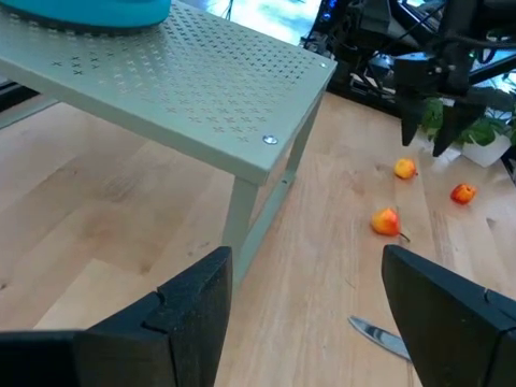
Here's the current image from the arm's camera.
Which side edge, left or right, could the pale-handled knife at (391,343) reach only after the longer sideways trip?

left

If you swept your gaze across the photo from one side edge to the other, which edge, left or right, should you start from to reach the pale-handled knife at (391,343) as early as possible?

right

After mirroring the image top-to-bottom, is the small orange fruit at (384,219) on the right or left side?

right

If the small orange fruit at (384,219) were moved to the opposite side of the gripper, would it then be to the right of the gripper from the camera's view?

no

